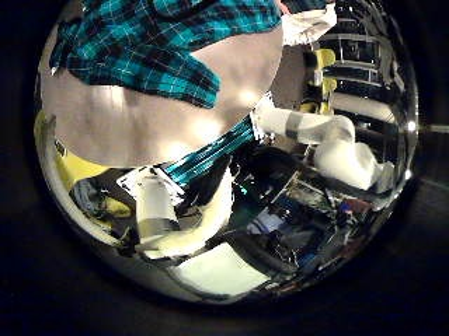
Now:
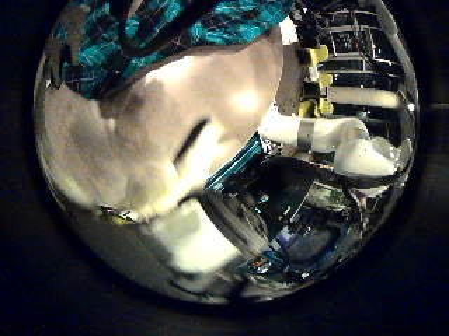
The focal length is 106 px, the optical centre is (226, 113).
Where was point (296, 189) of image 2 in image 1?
[281, 175]
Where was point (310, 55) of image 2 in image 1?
[317, 58]
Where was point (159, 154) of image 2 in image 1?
[161, 118]
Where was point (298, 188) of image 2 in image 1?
[282, 174]
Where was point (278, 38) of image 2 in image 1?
[279, 36]
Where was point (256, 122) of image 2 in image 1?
[247, 106]
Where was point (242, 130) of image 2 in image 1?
[233, 111]
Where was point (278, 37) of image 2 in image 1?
[279, 35]
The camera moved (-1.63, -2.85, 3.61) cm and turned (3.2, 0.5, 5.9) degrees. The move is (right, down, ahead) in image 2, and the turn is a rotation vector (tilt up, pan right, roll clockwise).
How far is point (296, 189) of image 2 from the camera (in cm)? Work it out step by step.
In image 1: (281, 175)
Lens distortion: too large to triangulate
Depth ~ 21.2 cm
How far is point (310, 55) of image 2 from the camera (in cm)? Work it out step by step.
In image 1: (317, 58)
Lens distortion: too large to triangulate
Depth ~ 184.7 cm
